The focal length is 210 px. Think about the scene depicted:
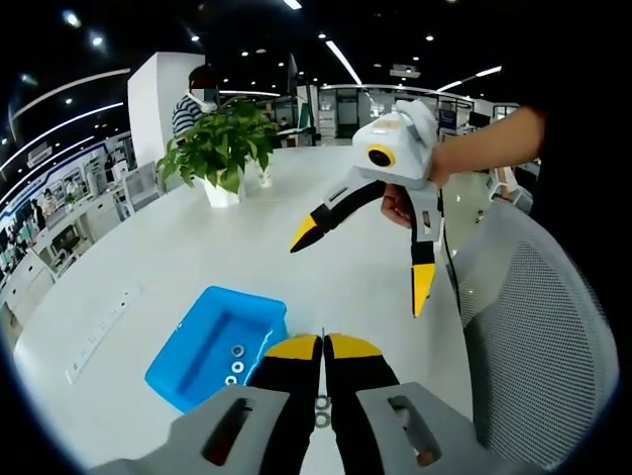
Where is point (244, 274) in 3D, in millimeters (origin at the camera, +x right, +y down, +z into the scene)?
(-129, 67, 368)

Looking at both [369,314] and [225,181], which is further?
[225,181]

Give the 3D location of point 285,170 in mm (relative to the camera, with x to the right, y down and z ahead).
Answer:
(-152, -330, 1007)

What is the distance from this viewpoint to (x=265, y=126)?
55.5 cm

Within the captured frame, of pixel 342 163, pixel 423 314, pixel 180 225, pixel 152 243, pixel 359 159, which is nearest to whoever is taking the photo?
pixel 359 159

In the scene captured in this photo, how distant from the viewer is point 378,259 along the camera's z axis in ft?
1.24

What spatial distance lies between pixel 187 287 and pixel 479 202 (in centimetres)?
353.6

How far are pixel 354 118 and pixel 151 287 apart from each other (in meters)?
6.27

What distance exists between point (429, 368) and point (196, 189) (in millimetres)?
1083

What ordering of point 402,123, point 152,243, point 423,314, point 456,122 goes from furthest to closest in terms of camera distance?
point 456,122 → point 152,243 → point 423,314 → point 402,123

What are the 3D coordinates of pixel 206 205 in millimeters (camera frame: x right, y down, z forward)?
(-394, -114, 691)

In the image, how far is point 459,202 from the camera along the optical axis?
8.308 feet

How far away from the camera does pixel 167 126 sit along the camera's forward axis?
2.15 m

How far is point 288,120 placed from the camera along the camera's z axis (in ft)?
16.90

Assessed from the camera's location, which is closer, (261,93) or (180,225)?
(180,225)

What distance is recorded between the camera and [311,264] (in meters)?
0.38

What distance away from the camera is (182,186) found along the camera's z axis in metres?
1.02

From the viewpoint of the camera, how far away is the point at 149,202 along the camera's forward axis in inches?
72.71

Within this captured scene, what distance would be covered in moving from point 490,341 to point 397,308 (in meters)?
0.15

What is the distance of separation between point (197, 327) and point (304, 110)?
1880mm

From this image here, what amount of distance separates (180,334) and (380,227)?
436 mm

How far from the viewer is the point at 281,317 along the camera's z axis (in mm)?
226

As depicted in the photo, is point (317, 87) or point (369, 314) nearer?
point (369, 314)
